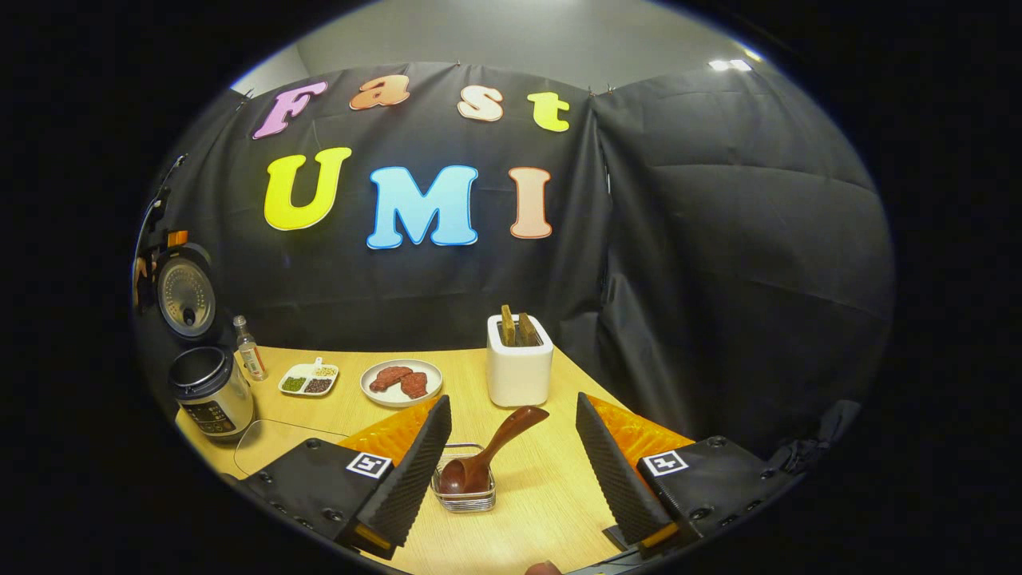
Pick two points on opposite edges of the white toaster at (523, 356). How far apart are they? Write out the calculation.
Physical size ~ 12.0 cm
Endpoints: (487, 356), (552, 356)
Size in pixels = 552 - 487 = 65 px
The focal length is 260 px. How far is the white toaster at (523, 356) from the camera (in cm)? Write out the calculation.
Distance = focal length * physical size / size in pixels = 260 * 12.0 / 65 = 48.0 cm
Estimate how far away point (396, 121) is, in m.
0.628
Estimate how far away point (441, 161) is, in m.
0.736
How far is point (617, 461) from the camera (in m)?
0.069
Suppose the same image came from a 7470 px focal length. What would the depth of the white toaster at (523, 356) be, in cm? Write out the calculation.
Distance = focal length * physical size / size in pixels = 7470 * 12.0 / 65 = 1379.1 cm
